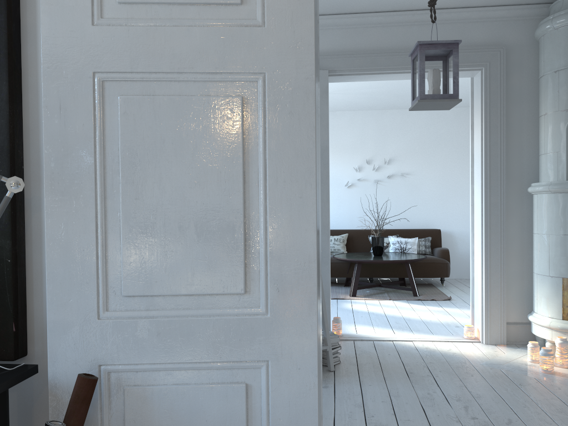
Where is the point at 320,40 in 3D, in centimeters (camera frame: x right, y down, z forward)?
(32, -159, 429)

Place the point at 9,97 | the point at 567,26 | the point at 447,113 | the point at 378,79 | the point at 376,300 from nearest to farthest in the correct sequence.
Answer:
the point at 9,97, the point at 567,26, the point at 378,79, the point at 376,300, the point at 447,113

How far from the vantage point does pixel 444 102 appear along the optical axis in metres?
2.58

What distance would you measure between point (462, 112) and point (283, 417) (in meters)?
7.73

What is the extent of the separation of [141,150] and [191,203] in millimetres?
177

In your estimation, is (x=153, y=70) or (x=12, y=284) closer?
(x=153, y=70)

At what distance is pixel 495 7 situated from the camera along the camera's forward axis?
403 cm

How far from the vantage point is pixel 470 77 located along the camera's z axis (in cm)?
436

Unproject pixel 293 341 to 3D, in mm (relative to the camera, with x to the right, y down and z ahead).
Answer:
(24, 300, 1236)

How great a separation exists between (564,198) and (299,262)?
3137mm

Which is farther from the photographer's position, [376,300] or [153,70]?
[376,300]

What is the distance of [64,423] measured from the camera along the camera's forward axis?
3.70 feet

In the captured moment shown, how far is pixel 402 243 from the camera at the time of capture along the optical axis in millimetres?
7612

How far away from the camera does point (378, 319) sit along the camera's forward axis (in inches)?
202

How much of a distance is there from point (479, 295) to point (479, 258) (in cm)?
32

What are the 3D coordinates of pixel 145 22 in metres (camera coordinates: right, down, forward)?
(-0.34, -0.49, 1.20)

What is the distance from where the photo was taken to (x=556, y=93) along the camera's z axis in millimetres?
3712

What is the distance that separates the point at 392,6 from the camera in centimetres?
404

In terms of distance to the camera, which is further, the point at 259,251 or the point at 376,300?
the point at 376,300

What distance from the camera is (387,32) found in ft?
13.9

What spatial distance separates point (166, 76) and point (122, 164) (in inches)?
9.5

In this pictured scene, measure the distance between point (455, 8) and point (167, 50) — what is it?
11.8 feet

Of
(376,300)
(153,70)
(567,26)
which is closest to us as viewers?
(153,70)
